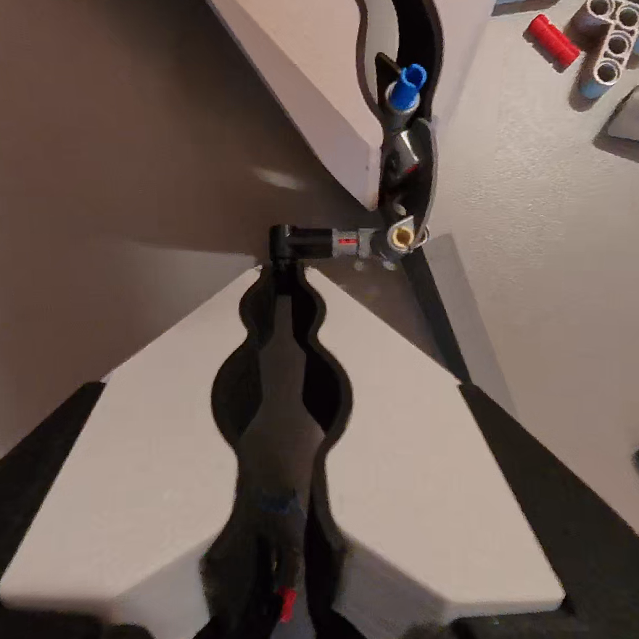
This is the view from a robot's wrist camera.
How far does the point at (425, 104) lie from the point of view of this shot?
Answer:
5 in.
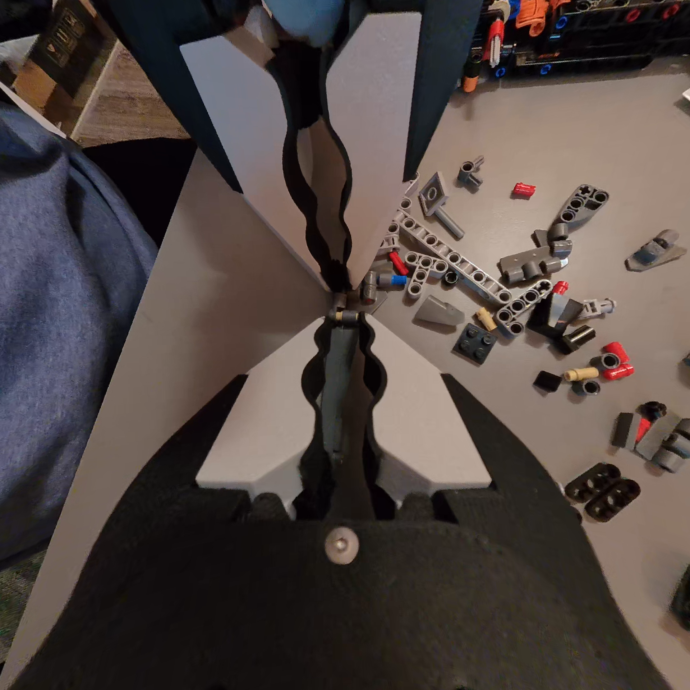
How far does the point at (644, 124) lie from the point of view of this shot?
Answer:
6 in.
